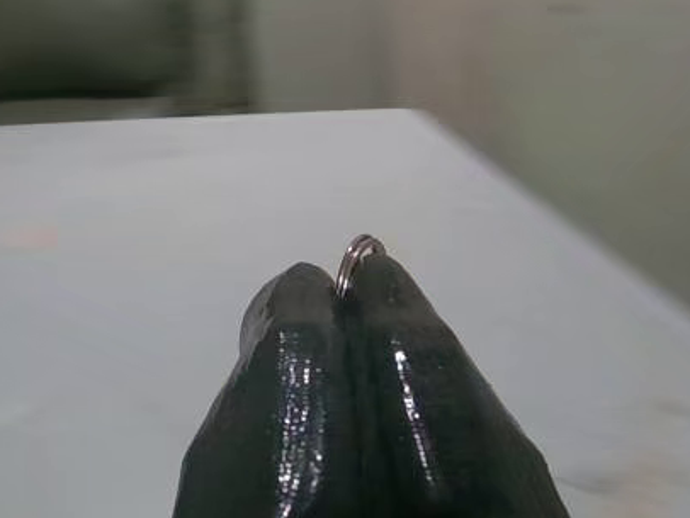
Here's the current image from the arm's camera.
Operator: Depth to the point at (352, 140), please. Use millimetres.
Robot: 776
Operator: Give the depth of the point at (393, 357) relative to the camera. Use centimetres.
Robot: 7.1
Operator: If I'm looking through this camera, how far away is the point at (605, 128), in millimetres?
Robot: 877
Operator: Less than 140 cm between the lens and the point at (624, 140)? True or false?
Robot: True.
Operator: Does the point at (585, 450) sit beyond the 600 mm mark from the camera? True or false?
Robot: False.
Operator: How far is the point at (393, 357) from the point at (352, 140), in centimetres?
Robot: 72.0
